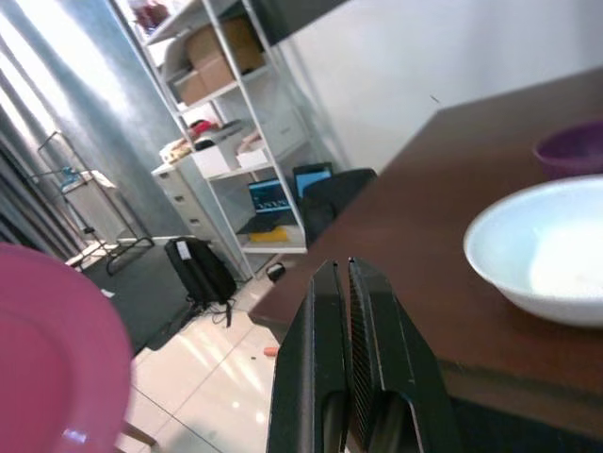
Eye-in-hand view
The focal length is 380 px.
(1) Checking: how far is the spot at 513,294 from my camera right now?
(A) 19.7 inches (B) 5.3 inches (C) 2.8 inches (D) 10.3 inches
Solution: D
(2) How far off is the spot at 276,170 from whoever took this picture?
(A) 99.5 inches (B) 34.9 inches (C) 58.9 inches (D) 168.1 inches
Solution: C
(3) Depth reading at the spot at 283,354?
(A) 2.9 inches (B) 6.3 inches
Solution: A
(4) depth of the spot at 391,438
(A) 2.5 inches (B) 4.5 inches (C) 1.4 inches (D) 0.8 inches
Solution: A
(5) I want to know how far the spot at 396,367 is from the camera.
(A) 4.0 inches (B) 2.7 inches
Solution: B
(6) Along the viewing direction, how far away is the spot at 253,143?
(A) 191.0 inches (B) 111.0 inches (C) 64.5 inches (D) 37.5 inches
Solution: C
